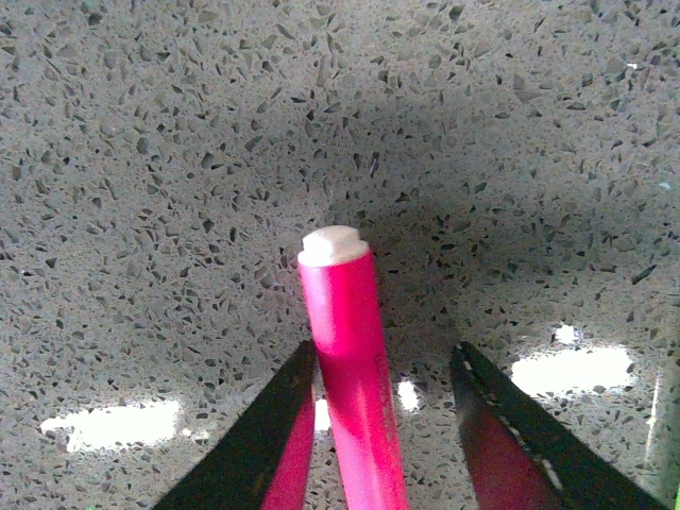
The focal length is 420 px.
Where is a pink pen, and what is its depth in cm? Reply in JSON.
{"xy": [336, 260], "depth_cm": 8.6}
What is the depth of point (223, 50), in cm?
8.7
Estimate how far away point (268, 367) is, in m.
0.11
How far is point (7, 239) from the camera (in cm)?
10.3
